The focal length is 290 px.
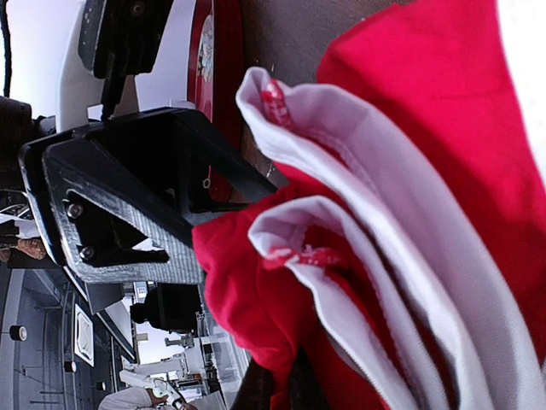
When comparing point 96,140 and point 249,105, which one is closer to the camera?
point 249,105

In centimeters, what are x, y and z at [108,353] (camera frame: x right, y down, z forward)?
(-290.5, 258.6, 397.6)

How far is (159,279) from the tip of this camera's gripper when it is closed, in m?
0.057

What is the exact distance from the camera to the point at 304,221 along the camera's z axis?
0.074 meters

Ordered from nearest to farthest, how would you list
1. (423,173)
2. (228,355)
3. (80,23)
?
(423,173) < (80,23) < (228,355)

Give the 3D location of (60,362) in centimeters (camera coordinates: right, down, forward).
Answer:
(-335.9, 247.5, 316.7)

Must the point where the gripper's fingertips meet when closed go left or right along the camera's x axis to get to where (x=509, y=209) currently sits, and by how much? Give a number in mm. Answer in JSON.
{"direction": "right", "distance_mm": 48}

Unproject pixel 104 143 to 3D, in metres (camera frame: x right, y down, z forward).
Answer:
(-0.080, -0.028, 0.117)

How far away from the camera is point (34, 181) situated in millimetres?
100

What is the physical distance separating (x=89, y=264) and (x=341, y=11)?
156mm

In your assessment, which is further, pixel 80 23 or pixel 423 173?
pixel 80 23

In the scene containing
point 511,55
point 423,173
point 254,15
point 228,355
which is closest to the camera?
point 511,55

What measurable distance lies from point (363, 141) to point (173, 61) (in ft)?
1.750

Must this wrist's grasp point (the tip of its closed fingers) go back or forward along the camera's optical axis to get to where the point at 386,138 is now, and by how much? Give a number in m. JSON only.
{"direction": "back", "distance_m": 0.024}

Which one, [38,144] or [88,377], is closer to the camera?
[38,144]

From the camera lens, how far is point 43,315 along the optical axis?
3.245 meters

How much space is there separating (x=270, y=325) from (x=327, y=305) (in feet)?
0.083

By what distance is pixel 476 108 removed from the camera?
0.175ft

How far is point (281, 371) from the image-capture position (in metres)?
0.074

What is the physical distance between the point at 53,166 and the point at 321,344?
0.121 m

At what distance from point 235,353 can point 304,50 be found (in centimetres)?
38.8

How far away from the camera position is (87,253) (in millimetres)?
113

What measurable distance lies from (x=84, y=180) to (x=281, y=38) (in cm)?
12.9

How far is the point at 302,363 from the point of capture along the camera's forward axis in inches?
3.03

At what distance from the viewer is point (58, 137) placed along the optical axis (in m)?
0.112

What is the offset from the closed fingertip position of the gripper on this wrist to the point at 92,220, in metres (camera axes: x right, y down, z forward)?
(-0.083, -0.047, 0.019)

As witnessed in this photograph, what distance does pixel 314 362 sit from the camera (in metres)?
0.083
